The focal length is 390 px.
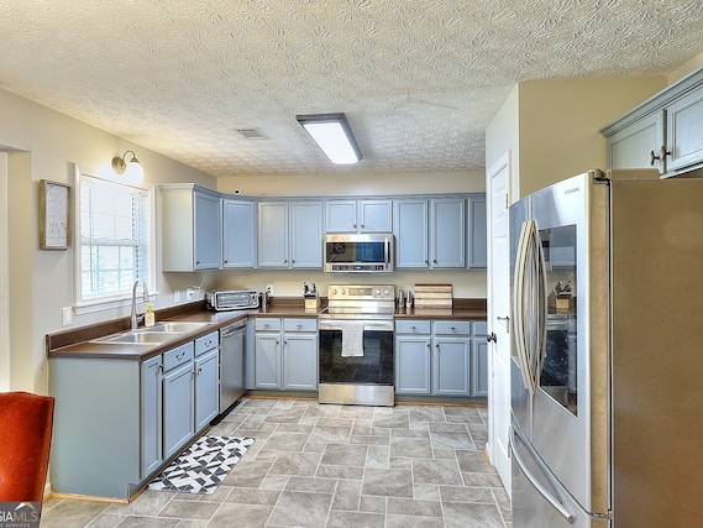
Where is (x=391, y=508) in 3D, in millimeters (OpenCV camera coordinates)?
(238, 1461, 2300)

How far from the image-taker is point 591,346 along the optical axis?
3.89 ft

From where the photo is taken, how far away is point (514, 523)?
1.84m

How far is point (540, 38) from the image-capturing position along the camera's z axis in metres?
1.70

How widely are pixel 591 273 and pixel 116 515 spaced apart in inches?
109

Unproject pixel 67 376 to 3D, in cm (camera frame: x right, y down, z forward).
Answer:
(-179, 71, 245)

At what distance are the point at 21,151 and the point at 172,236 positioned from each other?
1.44 m

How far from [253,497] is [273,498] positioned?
0.13 m

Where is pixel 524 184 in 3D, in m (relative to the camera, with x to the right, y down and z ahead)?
(0.97, -0.44, 2.14)

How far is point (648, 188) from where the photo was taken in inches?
45.6

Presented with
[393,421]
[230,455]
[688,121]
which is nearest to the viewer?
[688,121]

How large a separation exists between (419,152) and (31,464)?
3382 mm

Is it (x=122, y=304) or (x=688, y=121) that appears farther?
(x=122, y=304)

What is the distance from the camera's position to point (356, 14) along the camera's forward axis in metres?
1.54

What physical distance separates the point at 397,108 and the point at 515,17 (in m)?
1.05

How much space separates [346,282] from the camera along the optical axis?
15.2 feet

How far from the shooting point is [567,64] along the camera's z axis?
6.43 feet

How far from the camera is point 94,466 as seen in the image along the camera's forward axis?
2418 millimetres

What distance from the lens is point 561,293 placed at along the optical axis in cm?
136

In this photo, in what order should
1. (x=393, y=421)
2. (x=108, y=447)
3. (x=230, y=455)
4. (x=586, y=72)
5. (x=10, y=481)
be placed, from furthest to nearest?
1. (x=393, y=421)
2. (x=230, y=455)
3. (x=108, y=447)
4. (x=586, y=72)
5. (x=10, y=481)

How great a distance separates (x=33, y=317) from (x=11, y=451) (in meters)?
1.38

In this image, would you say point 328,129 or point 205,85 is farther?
point 328,129

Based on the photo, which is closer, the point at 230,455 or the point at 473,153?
the point at 230,455
